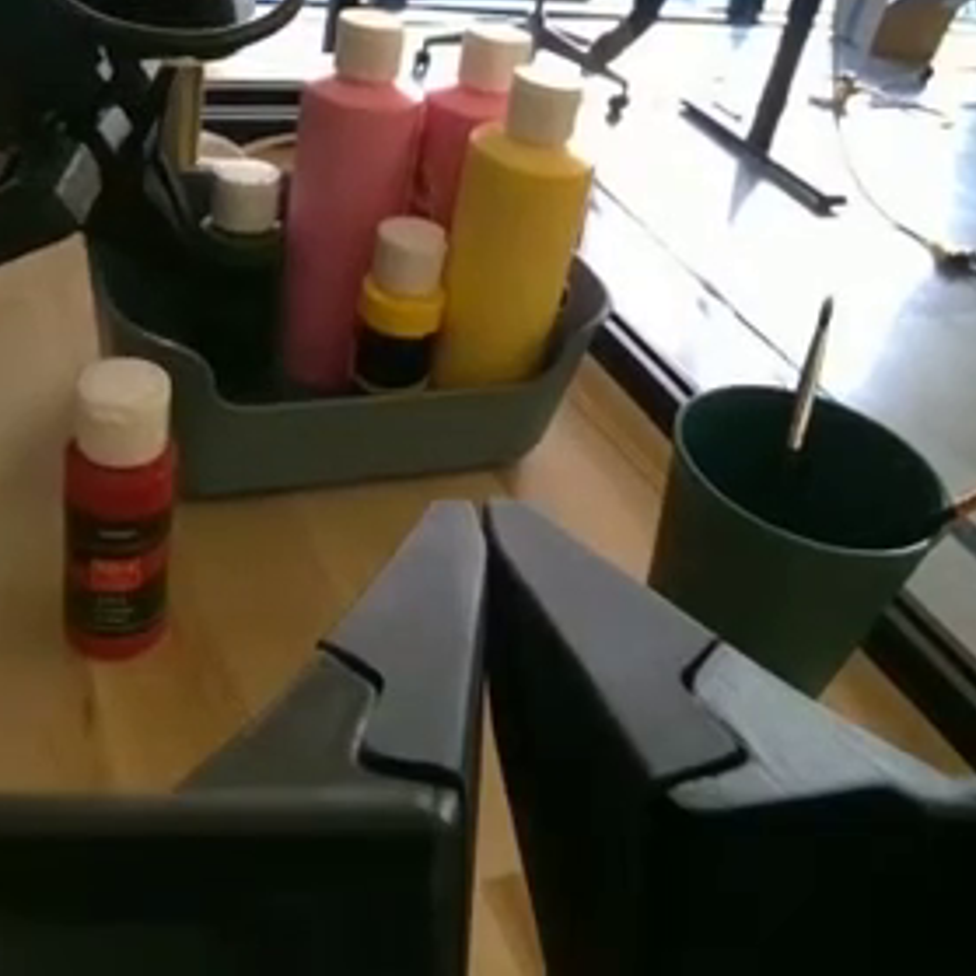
**If the bottle at column 526, row 183 slid into the dark cup, which way would the dark cup get knocked from the camera's view, right or left?**
right

**Turning the image 90 degrees clockwise, in which half would the dark cup land, top or bottom?**
bottom

**If this picture were projected onto a screen, which side would the grey bin at column 341, row 439 be on for the audience in front: left or right?**
left

